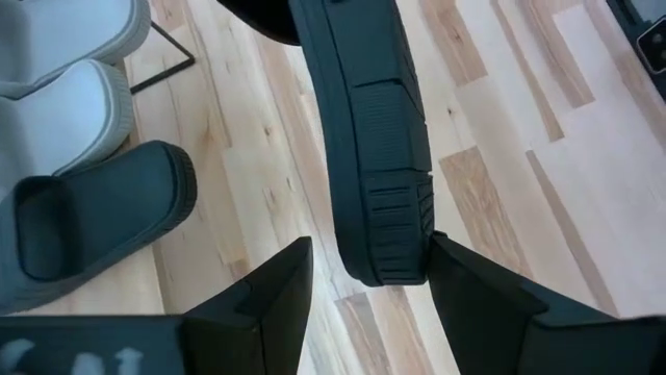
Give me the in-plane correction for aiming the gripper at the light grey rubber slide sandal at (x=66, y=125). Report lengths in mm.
255mm to the left; 8mm up
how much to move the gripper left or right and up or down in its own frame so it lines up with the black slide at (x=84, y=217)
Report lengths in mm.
230mm to the left; 65mm down
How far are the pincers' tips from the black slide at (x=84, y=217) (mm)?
292mm
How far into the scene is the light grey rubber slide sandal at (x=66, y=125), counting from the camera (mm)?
301mm
